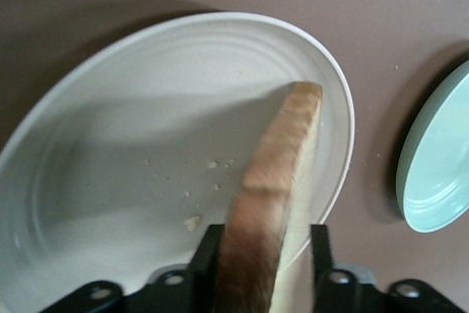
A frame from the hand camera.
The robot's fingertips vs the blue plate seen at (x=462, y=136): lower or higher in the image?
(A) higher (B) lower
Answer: (B)
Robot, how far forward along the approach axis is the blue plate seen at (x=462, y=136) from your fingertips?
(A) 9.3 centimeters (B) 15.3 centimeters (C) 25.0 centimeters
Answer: (C)
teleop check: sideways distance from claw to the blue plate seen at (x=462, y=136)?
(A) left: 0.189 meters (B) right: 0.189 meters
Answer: (B)
